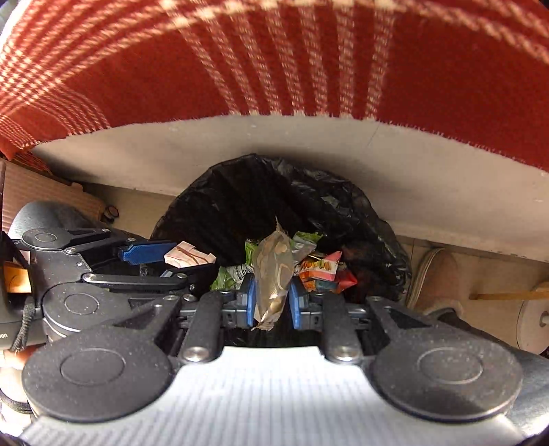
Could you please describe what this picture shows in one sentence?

A black gripper holds a crumpled, shiny wrapper above a black plastic bag containing colourful wrappers, with patterned red fabric on a pale surface in the upper part of the view.

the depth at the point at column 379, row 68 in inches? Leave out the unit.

3.3

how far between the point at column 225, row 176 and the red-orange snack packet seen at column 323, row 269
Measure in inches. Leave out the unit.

7.1

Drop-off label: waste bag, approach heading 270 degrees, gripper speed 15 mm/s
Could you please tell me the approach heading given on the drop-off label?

The approach heading is 270 degrees.

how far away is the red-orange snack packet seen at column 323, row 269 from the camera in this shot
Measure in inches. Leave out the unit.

13.6

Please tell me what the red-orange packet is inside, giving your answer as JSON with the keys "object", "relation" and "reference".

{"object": "red-orange packet", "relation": "in", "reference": "black plastic bag"}

